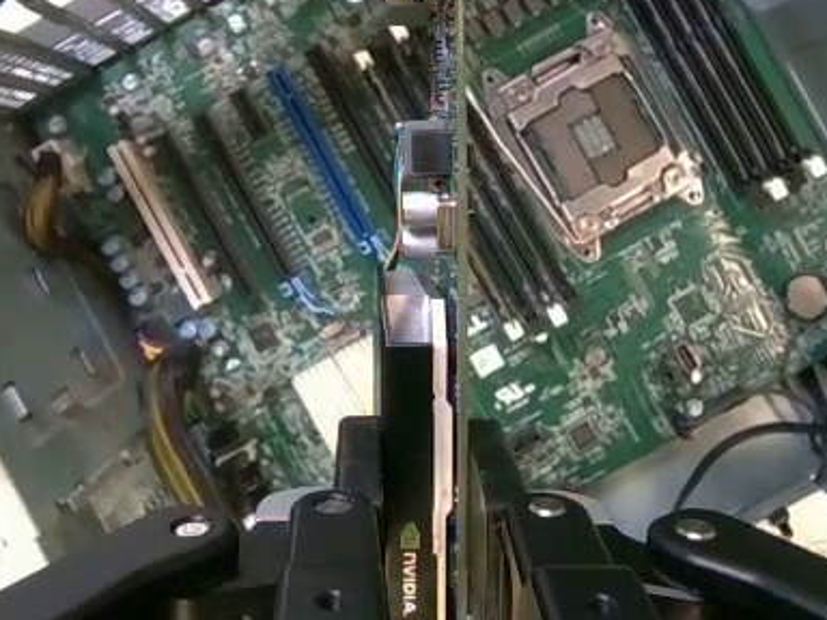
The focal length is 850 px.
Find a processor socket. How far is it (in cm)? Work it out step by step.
Location: (582, 132)
Edge pixels: (546, 61), (634, 216)
Size in pixels = √((634 - 546)² + (216 - 61)²) = 178 px
True size ≈ 8.3 cm
Distance from the camera = focal length · true size / size in pixels = 850 · 8.3 / 178 = 39.6 cm
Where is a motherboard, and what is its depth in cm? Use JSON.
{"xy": [673, 255], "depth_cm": 39.7}
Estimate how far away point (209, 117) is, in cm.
40.2
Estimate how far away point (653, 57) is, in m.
0.398
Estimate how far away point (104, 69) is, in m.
0.408
